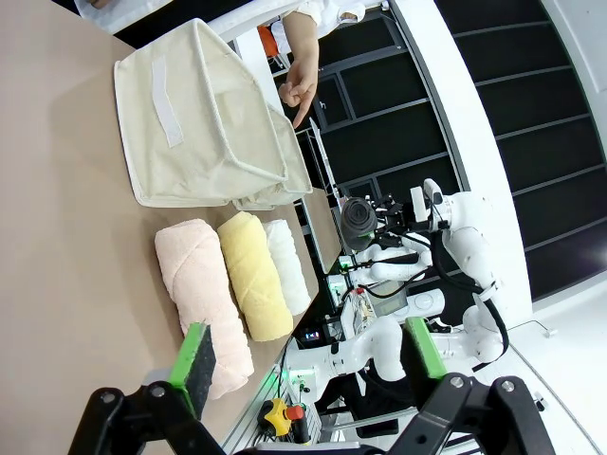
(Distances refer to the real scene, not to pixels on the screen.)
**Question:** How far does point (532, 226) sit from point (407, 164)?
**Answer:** Close to 178.5 cm.

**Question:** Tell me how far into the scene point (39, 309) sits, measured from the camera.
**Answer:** About 21.5 cm.

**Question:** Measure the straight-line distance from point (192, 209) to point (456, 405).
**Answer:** It comes to 49.4 cm.

